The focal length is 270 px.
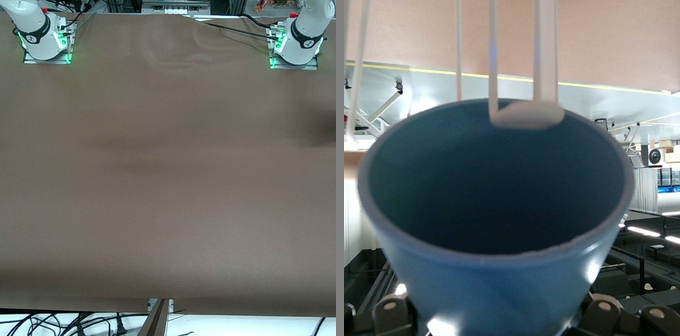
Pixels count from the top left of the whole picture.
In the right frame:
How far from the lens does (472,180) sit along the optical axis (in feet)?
0.472

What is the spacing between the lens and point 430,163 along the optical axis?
127mm

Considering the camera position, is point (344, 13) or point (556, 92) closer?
point (556, 92)

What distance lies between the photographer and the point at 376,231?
0.240 ft

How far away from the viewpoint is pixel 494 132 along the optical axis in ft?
0.434

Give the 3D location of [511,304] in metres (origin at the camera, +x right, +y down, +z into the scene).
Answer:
(0.000, 0.041, 0.080)

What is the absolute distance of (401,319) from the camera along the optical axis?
0.104 m

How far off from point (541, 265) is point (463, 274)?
21 millimetres

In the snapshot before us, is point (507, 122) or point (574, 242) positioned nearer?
point (574, 242)

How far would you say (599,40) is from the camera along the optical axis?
366mm

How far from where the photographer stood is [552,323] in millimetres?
102

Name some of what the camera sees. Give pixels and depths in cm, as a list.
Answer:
- light-blue cup (499, 281): 7.3 cm

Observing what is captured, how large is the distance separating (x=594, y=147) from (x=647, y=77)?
1.593ft

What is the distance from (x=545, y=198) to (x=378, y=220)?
89 millimetres

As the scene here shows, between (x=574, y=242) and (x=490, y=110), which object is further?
(x=490, y=110)

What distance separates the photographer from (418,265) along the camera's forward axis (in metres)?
0.072

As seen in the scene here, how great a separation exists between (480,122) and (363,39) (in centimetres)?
29.2

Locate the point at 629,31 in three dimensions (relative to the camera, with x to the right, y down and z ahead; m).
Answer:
(0.151, -0.174, 0.341)
